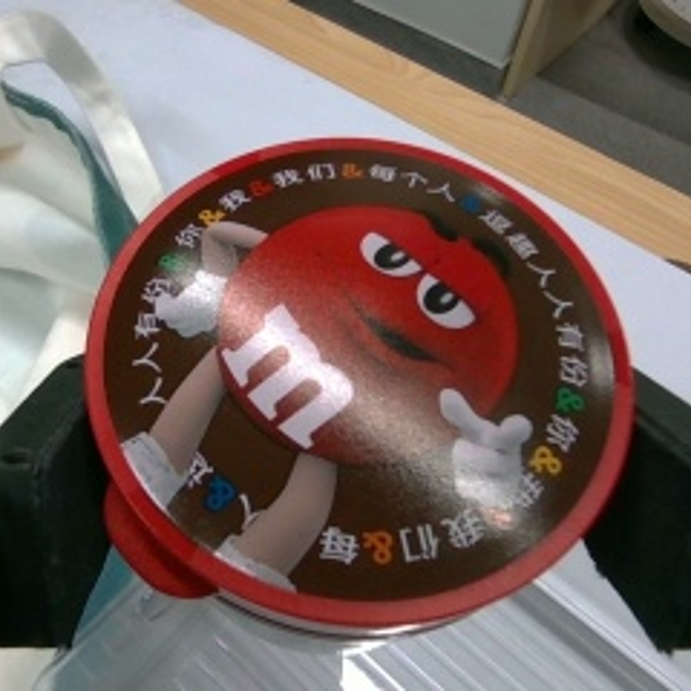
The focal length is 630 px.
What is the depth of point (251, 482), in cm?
7.2
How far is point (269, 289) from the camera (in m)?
0.084
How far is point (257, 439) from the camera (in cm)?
7.5
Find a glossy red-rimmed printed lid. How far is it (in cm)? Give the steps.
Pixel: (358, 372)
Edge pixels: (87, 387), (631, 387)
Span in pixels = 631 - 87 = 544 px
True span ≈ 6.7 cm
Distance from the camera = focal length * true span / span in pixels = 630 * 6.7 / 544 = 7.8 cm
